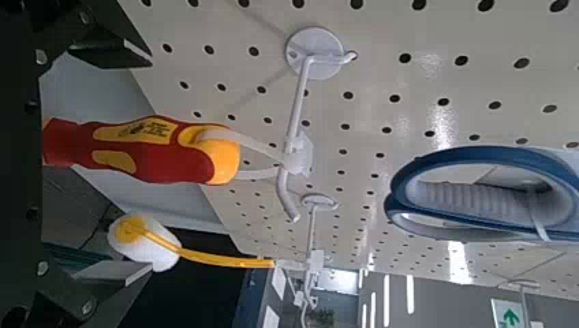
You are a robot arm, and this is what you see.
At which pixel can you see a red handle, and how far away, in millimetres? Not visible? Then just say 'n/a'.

137,148, 123 millimetres

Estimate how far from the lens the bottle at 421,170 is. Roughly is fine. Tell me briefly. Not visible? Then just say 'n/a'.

n/a

